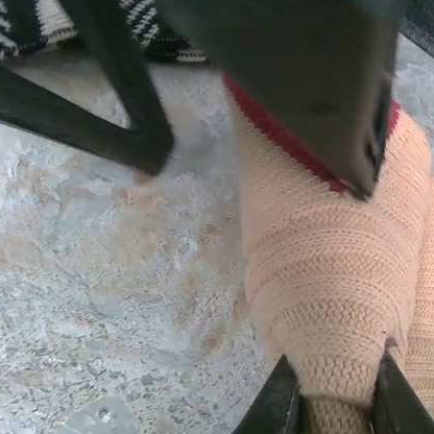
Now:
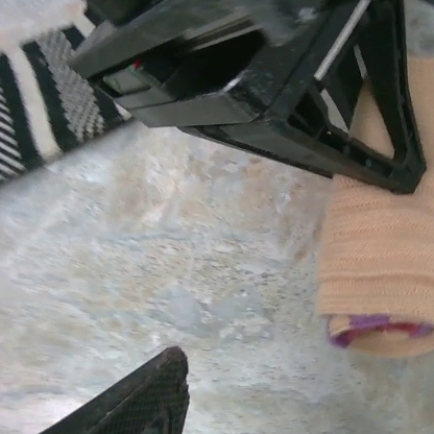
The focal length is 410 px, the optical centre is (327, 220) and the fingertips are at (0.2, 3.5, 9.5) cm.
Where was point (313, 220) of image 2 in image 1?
[233, 285]
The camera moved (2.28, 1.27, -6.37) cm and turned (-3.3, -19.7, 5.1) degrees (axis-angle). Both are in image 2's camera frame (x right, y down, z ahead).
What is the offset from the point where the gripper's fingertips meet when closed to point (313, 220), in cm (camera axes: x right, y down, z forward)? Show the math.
Match in image 1: (233, 285)
Lens distortion: small
Without the rotation = (233, 285) rotated by (3.3, 19.7, -5.1) degrees = (381, 262)
Parallax in x = 381 - 313 = 68 px
Pixels from centre = 381 - 327 = 54 px
Depth = (focal length * move right - pixels from centre * move ahead) / parallax = (410 * 2.28 - 54 * (-6.37)) / 68 = (934.8 - (-343.98)) / 68 = 1278.78 / 68 = 18.8 cm
Right of the camera = (x - centre x) * depth / focal length = (313 - 327) * 18.8 / 410 = -0.6 cm
Down from the camera = (y - centre y) * depth / focal length = (220 - 220) * 18.8 / 410 = 0.0 cm
Offset = (right, down, depth) - fingertips = (-0.6, 0.0, 18.8) - (0.2, 3.5, 9.5) = (-0.8, -3.5, 9.3) cm
Between the fingers? no
